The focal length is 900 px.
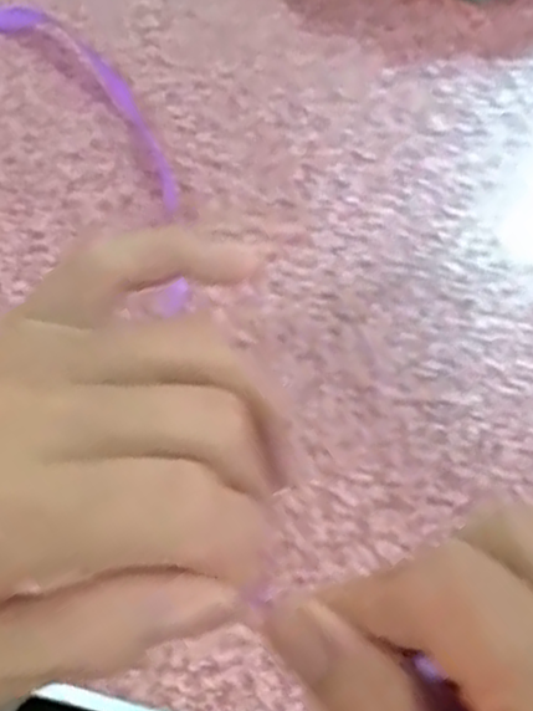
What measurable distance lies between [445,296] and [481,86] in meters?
0.114

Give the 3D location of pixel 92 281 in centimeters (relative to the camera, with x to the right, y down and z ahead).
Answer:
(-4.2, -1.8, 23.2)

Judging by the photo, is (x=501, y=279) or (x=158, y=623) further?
(x=501, y=279)

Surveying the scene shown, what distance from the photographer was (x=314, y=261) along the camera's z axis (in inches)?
14.32

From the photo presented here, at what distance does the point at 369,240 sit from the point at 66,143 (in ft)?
0.452

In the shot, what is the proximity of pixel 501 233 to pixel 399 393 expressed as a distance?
85 millimetres

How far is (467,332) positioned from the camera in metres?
0.342

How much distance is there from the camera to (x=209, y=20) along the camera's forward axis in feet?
1.425

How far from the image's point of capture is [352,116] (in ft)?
1.325

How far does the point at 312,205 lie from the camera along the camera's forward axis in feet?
1.241

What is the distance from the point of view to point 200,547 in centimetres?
18.1

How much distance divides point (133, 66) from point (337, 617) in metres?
0.310

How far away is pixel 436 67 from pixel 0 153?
0.192 m

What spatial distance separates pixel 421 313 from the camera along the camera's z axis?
13.71 inches

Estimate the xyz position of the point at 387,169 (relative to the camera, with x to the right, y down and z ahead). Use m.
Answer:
(0.052, -0.077, 0.388)

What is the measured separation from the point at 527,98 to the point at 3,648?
1.061 ft

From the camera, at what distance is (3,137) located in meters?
0.406

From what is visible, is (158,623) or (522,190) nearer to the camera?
(158,623)

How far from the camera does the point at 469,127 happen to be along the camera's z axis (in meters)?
0.393

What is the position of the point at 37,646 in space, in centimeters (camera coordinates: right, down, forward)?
(-4.9, 6.4, 19.6)
